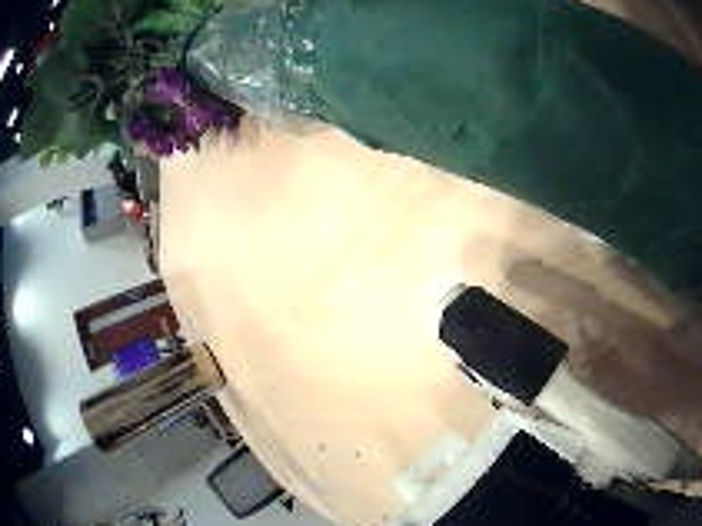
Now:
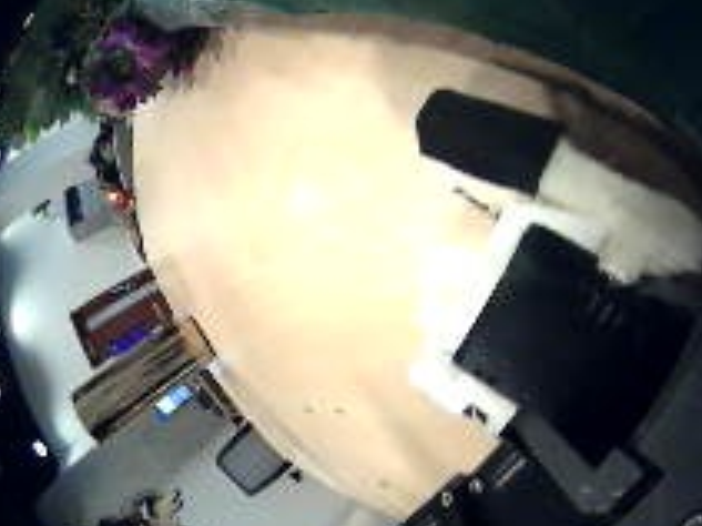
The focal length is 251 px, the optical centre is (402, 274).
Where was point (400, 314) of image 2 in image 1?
[428, 386]
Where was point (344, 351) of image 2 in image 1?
[369, 407]
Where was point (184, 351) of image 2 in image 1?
[194, 377]
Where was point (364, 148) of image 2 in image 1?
[409, 253]
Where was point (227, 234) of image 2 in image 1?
[260, 287]
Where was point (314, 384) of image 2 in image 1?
[332, 429]
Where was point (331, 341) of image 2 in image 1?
[357, 397]
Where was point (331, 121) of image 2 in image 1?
[379, 222]
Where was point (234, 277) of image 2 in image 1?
[262, 324]
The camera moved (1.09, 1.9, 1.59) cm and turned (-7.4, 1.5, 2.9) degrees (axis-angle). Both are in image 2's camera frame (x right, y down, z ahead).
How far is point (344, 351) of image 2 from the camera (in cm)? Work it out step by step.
Match in image 1: (369, 407)
Lens distortion: too large to triangulate
Depth by eye ≈ 12.3 cm
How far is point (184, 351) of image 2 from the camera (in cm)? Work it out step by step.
Match in image 1: (194, 377)
Lens distortion: too large to triangulate
Depth by eye ≈ 32.7 cm
